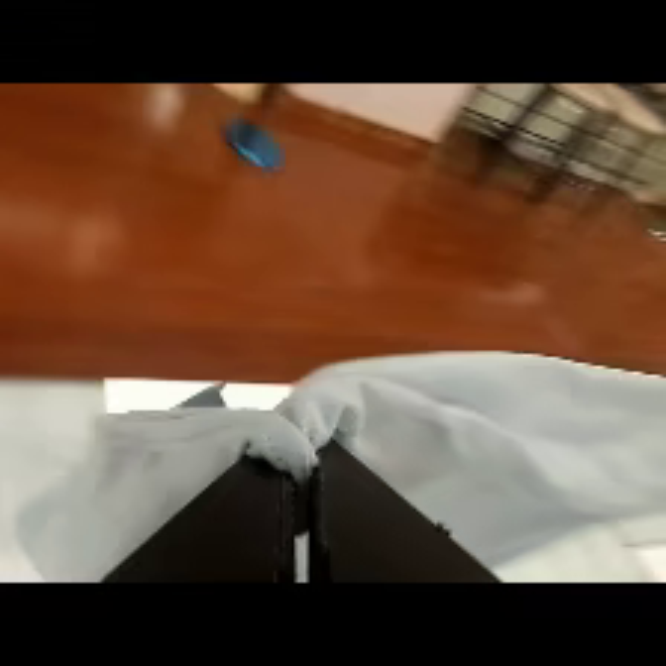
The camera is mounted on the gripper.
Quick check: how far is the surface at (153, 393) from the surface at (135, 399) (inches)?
0.9

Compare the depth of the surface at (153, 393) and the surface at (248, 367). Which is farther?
surface at (248, 367)

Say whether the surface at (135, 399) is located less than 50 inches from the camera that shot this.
yes

